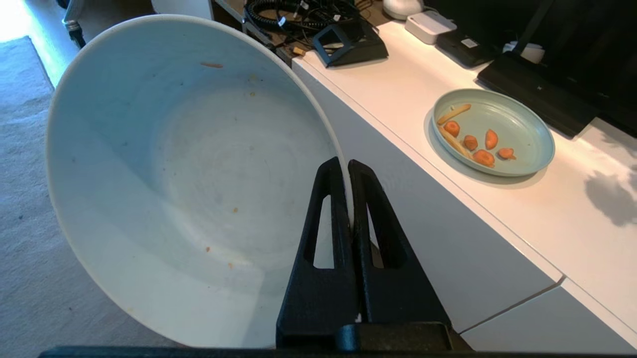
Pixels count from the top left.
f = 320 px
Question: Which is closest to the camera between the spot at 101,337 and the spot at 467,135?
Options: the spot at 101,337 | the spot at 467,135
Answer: the spot at 467,135

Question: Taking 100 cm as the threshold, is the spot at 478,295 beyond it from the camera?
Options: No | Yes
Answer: No

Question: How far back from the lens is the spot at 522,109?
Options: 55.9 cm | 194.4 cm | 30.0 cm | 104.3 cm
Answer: 55.9 cm

